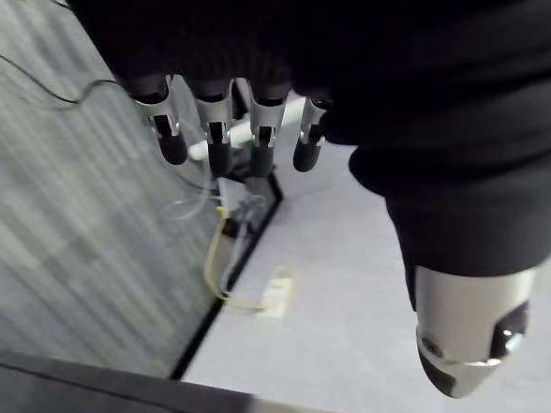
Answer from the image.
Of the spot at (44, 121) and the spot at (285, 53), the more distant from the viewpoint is the spot at (44, 121).
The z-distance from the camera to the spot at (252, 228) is 1.13 meters.
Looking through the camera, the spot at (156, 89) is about 0.13 meters away.
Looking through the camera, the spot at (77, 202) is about 0.65 meters away.
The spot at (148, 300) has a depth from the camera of 0.75 meters.
